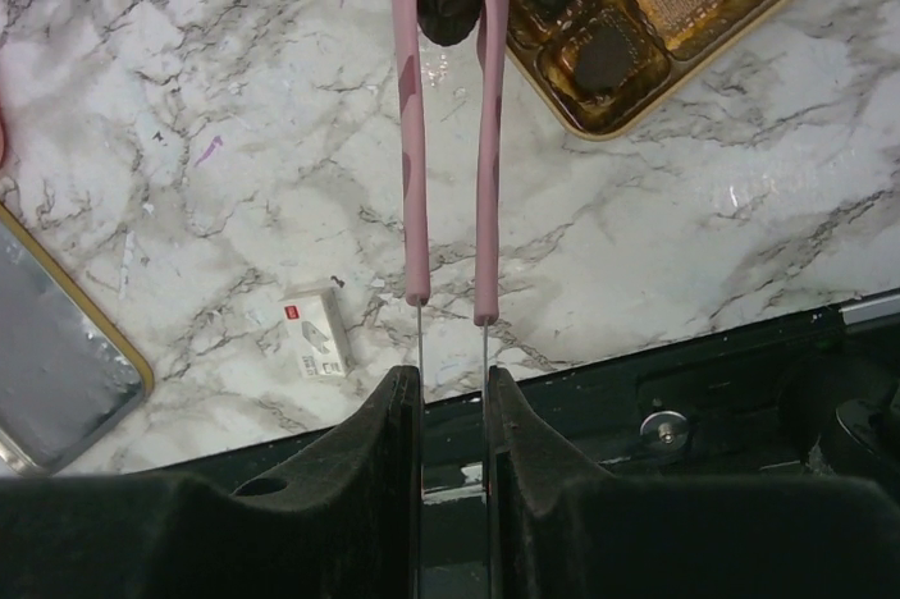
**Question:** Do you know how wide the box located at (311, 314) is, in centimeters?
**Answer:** 3.4 centimeters

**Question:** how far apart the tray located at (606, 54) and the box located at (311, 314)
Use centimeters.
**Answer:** 21.3 centimeters

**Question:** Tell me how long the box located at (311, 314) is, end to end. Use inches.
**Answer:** 2.1 inches

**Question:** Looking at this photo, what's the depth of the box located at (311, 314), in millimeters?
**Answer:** 333 millimeters

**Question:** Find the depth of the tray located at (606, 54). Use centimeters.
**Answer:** 24.4 centimeters

